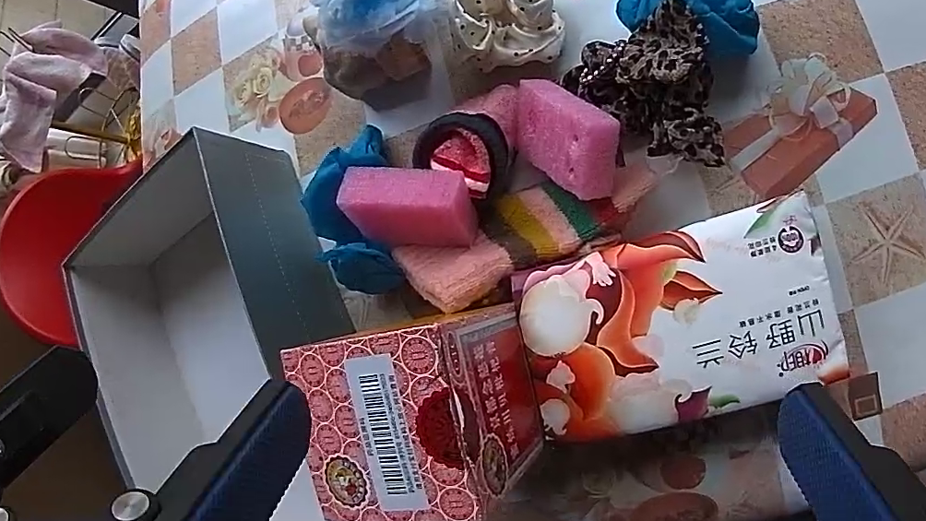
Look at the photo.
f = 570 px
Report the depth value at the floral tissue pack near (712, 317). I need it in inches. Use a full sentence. In this image, the depth of the floral tissue pack near (712, 317) is roughly 9.8 in.
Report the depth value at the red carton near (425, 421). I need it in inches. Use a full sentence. In this image, the depth of the red carton near (425, 421) is roughly 7.6 in.
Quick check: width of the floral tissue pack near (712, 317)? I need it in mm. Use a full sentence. Edge to edge, the floral tissue pack near (712, 317) spans 89 mm.
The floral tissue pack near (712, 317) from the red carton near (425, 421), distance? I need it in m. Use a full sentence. A straight line from the floral tissue pack near (712, 317) to the red carton near (425, 421) would be 0.135 m long.
